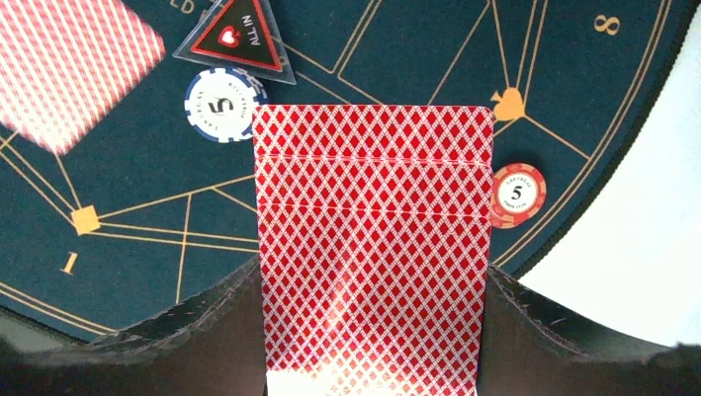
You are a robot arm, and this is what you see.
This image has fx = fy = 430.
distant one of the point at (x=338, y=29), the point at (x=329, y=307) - the point at (x=338, y=29)
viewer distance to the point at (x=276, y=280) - 12.0 centimeters
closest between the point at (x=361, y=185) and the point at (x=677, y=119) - the point at (x=361, y=185)
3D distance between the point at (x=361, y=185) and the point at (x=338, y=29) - 18.3 centimeters
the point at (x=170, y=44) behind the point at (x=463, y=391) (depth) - 14.6 centimeters
